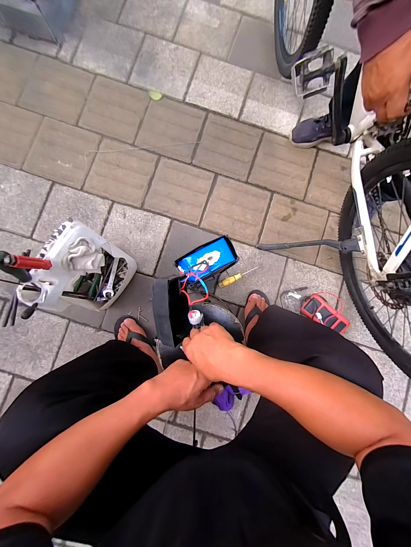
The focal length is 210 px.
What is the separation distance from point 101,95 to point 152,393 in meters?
1.134

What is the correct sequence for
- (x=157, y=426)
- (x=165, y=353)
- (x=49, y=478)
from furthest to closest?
(x=157, y=426)
(x=165, y=353)
(x=49, y=478)

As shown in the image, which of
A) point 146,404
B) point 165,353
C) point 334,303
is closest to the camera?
point 146,404

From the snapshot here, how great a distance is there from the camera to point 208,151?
890 mm

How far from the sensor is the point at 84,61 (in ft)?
2.904

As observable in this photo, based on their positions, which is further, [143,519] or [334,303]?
[334,303]

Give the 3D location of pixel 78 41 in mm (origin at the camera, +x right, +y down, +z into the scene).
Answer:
(-538, -983, 890)

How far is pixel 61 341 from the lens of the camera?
0.784 meters

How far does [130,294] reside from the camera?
80.9 centimetres

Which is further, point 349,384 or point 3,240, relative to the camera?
point 3,240

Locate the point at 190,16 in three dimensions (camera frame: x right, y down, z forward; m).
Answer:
(-0.067, -1.119, 0.915)

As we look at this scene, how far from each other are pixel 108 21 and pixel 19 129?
0.601 meters

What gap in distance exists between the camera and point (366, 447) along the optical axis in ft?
0.879

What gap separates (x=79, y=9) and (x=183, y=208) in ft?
3.171

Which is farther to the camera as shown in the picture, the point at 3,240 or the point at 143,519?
the point at 3,240

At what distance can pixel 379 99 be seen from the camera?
0.344 m

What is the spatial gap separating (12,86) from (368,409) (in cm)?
151.2

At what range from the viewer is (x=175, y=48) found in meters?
0.906

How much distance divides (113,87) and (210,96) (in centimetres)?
40.7

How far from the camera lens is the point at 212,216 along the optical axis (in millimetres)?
874

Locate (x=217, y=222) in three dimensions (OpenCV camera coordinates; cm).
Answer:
(5.1, -21.3, 87.3)

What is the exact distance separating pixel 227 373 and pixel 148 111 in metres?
1.042

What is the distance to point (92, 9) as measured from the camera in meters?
0.909
